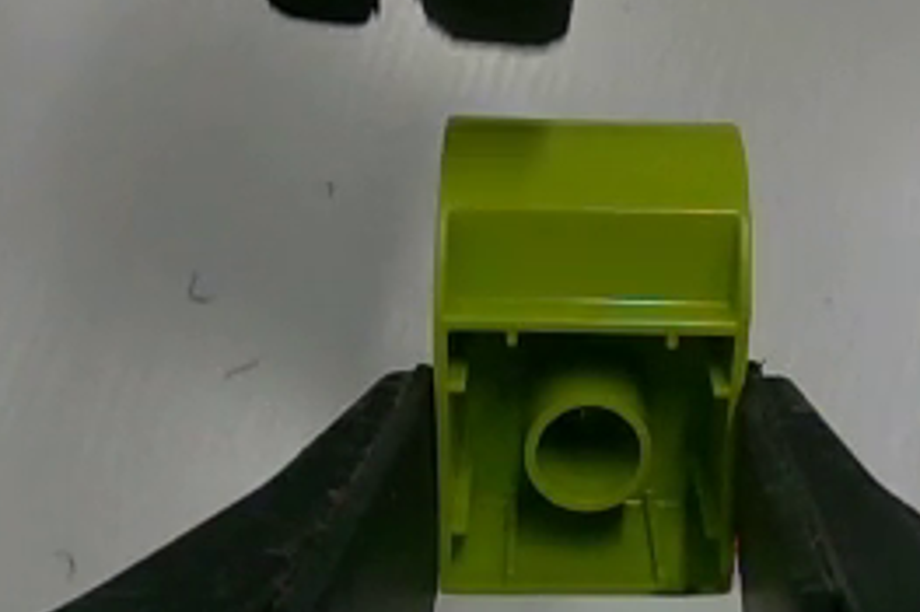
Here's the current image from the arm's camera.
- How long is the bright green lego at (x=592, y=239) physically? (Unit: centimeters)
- approx. 5.0 cm
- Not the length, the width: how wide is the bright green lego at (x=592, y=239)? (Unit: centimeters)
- approx. 3.2 cm
